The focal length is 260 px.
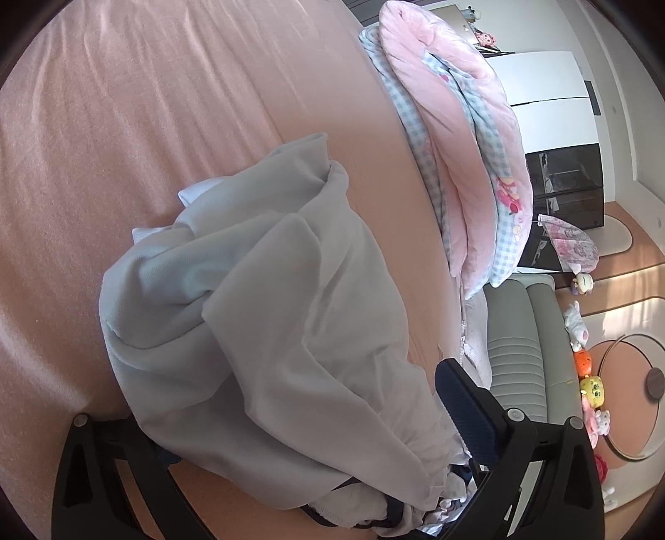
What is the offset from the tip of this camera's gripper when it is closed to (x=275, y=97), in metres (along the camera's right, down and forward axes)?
(-0.050, -0.202, 0.053)

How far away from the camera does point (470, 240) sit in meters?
0.648

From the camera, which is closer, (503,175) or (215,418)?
(215,418)

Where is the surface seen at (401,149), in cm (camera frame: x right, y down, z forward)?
(16.5, -30.9, 52.3)

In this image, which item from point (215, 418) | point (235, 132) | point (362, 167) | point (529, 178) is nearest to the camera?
point (215, 418)

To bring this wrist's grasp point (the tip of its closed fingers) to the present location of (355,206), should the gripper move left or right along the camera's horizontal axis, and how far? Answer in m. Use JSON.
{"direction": "right", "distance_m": 0.027}

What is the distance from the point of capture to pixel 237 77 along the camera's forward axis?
147 millimetres

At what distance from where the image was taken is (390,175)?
39.9 cm

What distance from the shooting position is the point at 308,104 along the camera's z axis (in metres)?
0.227

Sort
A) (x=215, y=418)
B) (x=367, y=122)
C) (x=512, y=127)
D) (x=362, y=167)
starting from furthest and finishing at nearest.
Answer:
(x=512, y=127) → (x=367, y=122) → (x=362, y=167) → (x=215, y=418)

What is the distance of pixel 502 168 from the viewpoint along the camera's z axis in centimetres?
54.0

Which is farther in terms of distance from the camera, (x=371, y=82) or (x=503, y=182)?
(x=503, y=182)

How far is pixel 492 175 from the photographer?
0.589 metres

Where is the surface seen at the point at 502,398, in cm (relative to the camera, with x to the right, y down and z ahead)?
(74.5, 50.7, 84.0)

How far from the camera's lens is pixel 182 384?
6.4cm

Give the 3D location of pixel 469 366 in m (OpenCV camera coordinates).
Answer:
(0.472, 0.288, 0.743)

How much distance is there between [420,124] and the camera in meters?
0.588

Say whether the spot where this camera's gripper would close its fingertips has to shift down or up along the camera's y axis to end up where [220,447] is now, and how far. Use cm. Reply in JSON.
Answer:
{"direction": "down", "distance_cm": 2.5}

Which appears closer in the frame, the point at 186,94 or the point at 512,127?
the point at 186,94

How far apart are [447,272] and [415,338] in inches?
15.93

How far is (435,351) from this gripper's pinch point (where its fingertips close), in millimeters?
410

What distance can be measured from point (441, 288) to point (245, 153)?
1.803 feet

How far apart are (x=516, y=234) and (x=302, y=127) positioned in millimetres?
726

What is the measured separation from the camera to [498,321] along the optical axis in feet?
3.721

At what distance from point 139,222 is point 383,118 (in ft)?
1.744

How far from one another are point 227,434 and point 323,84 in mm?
371
